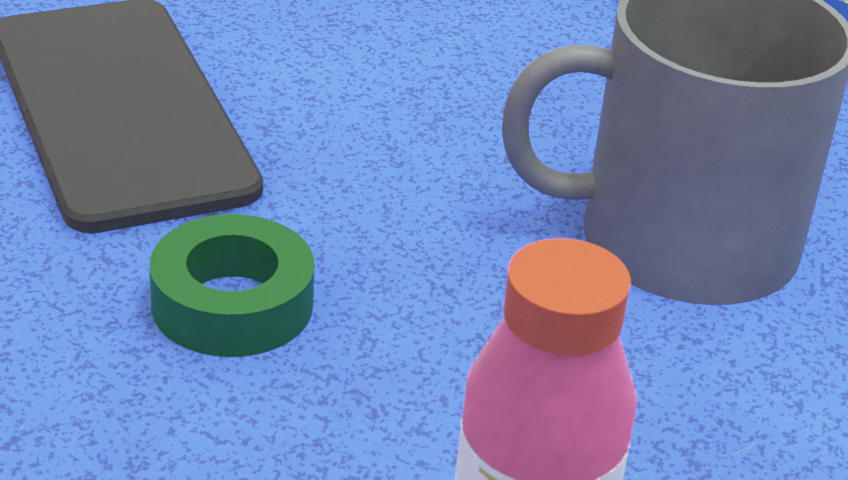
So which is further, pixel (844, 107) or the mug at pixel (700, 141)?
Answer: Pixel (844, 107)
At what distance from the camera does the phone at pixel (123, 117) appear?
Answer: 25.5 inches
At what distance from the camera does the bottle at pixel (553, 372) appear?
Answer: 15.5 inches
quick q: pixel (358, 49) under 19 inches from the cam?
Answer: Nope
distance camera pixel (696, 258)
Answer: 22.7 inches
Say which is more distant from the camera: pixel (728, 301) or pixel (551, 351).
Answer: Pixel (728, 301)
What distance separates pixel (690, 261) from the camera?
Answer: 22.8 inches
